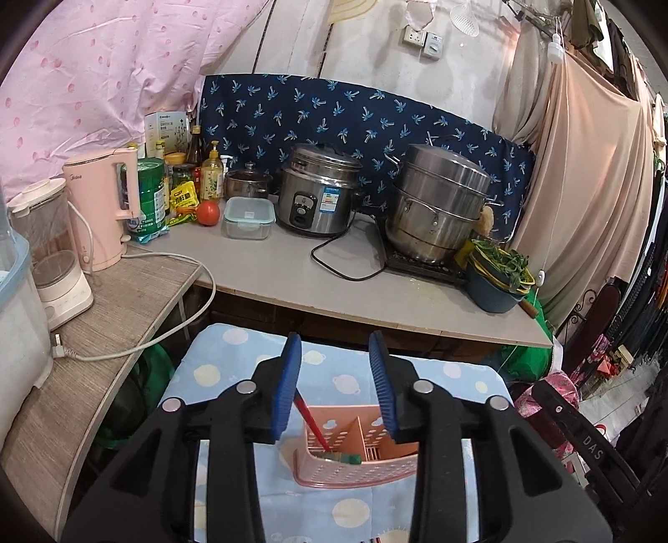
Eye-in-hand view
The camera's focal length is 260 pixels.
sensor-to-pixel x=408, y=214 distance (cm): 68.0
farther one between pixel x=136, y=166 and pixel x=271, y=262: pixel x=271, y=262
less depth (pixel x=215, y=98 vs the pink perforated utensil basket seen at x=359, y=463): pink perforated utensil basket seen at x=359, y=463
